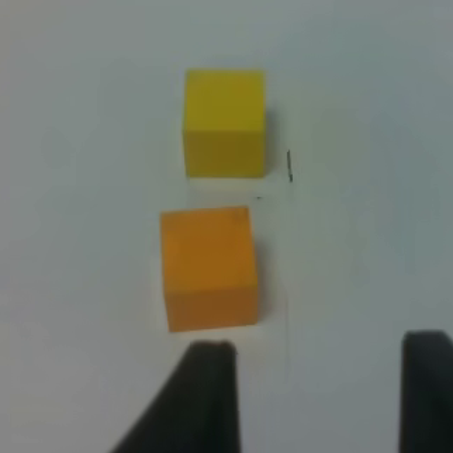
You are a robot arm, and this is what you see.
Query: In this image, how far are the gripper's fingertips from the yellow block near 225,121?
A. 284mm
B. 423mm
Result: A
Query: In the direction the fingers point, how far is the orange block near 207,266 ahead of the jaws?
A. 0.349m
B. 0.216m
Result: B
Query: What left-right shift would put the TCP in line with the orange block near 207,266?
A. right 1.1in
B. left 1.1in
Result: B
